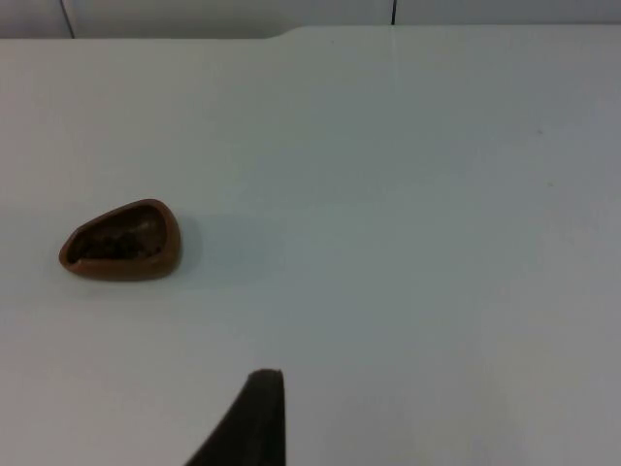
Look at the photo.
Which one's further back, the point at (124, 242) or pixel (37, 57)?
Measured from the camera, the farther of the point at (124, 242) and pixel (37, 57) is pixel (37, 57).
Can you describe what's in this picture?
A brown, hollow object with a dark inside sits on the left of a mostly bare pale surface, with a black shape poking in at the bottom edge.
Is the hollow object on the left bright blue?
No, it's brown.
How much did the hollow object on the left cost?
I can't tell its price from a photo.
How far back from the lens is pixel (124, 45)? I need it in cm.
Relative to the camera, pixel (124, 45) sits at a depth of 70.8 cm.
